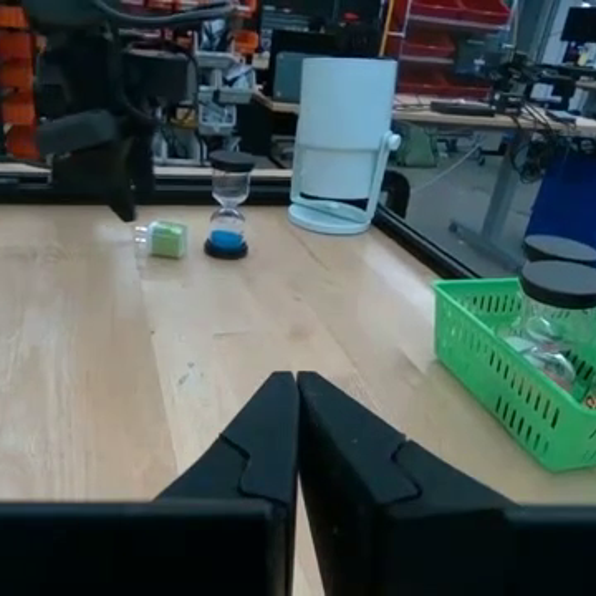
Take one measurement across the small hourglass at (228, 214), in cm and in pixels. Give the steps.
True size ≈ 10.2 cm
Edges: (226, 259), (232, 153)
Size in pixels = √((232 − 226)² + (259 − 153)²) = 106 px
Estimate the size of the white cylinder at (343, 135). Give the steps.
True size ≈ 14.6 cm
Edges: (339, 197), (350, 58)
Size in pixels = √((350 − 339)² + (197 − 58)²) = 139 px
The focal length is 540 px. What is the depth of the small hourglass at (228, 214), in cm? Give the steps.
Depth = focal length × true size / size in pixels = 540 × 10.2 / 106 = 52.0 cm
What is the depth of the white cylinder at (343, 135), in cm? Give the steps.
Depth = focal length × true size / size in pixels = 540 × 14.6 / 139 = 56.7 cm
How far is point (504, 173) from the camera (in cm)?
266.5
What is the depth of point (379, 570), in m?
0.06
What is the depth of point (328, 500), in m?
0.08
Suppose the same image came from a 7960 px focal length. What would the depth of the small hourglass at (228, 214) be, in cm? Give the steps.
Depth = focal length × true size / size in pixels = 7960 × 10.2 / 106 = 766.0 cm
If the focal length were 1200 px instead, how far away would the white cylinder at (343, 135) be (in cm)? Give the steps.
Depth = focal length × true size / size in pixels = 1200 × 14.6 / 139 = 126.0 cm
